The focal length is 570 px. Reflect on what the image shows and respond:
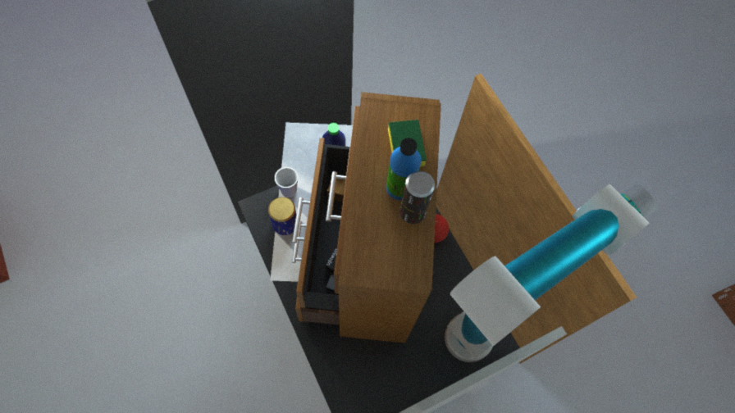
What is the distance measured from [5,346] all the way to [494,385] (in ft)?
6.521

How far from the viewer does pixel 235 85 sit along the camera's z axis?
68.78 inches

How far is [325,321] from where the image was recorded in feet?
4.960

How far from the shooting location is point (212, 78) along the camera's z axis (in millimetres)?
1671

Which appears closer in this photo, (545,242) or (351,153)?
(545,242)

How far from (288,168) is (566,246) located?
2.883 ft

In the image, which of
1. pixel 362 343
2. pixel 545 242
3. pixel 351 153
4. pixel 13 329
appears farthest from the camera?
pixel 13 329

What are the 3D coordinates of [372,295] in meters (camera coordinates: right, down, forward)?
(0.009, 0.177, 1.141)

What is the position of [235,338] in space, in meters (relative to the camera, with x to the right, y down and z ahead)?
(-0.544, 0.547, 2.369)

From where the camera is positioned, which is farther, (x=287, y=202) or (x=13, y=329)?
(x=13, y=329)

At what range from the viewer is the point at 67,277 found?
8.033 ft

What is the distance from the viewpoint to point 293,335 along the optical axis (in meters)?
2.384

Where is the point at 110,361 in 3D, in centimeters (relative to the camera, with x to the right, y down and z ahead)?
(-103.7, 62.7, 231.3)

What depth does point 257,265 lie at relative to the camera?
2503mm

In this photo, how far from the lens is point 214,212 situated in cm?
259.7

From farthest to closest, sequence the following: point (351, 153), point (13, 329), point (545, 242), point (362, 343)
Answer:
point (13, 329), point (362, 343), point (351, 153), point (545, 242)

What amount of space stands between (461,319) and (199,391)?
132.1cm

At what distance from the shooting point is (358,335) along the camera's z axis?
4.937ft

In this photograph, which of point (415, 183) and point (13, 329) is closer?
point (415, 183)

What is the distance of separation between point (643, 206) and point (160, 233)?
1980 mm

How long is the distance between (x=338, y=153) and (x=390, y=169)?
40.0 centimetres

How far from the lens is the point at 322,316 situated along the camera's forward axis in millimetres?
1463

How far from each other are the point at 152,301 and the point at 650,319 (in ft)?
6.987
